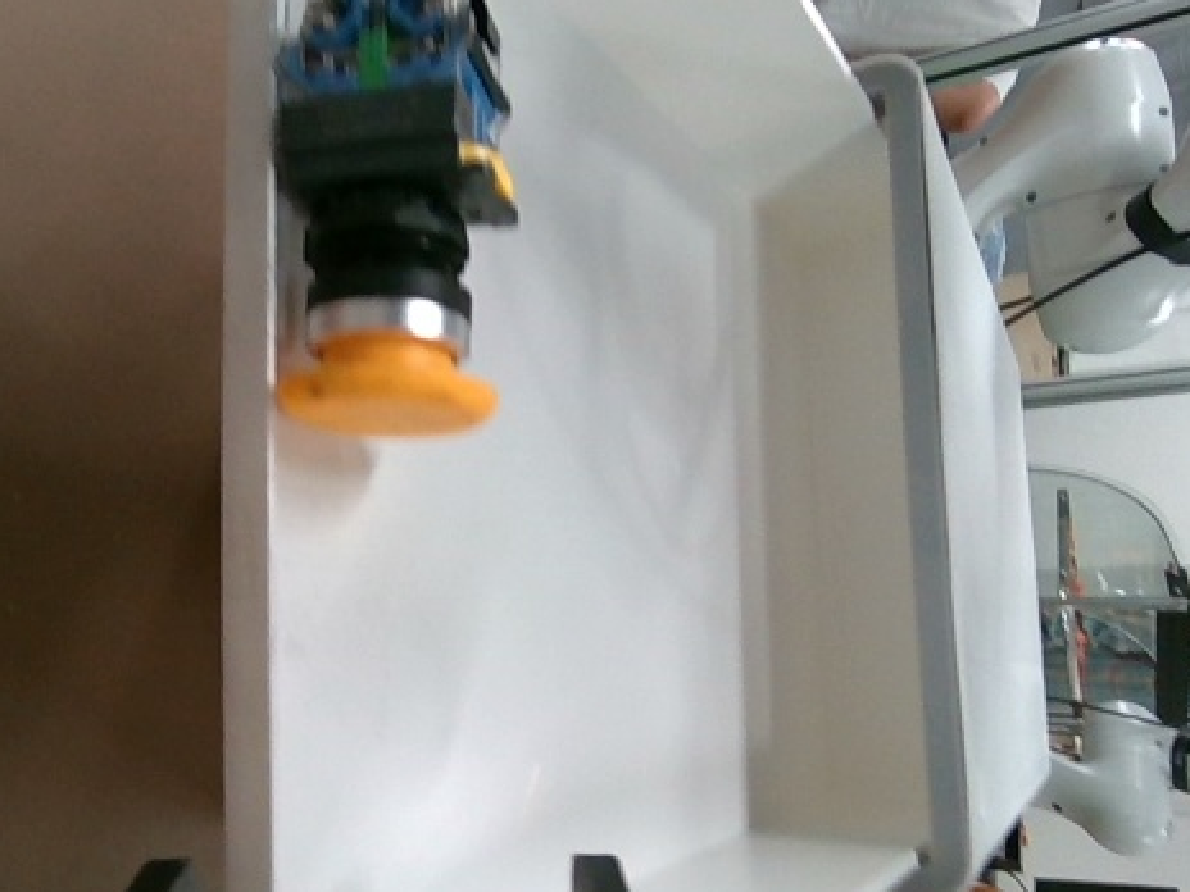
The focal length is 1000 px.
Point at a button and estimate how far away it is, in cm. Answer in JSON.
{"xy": [388, 185], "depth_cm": 16.8}
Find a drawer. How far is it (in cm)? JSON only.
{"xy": [493, 672], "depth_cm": 24.3}
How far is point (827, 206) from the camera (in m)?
0.380
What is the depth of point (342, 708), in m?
0.199
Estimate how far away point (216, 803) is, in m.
0.431
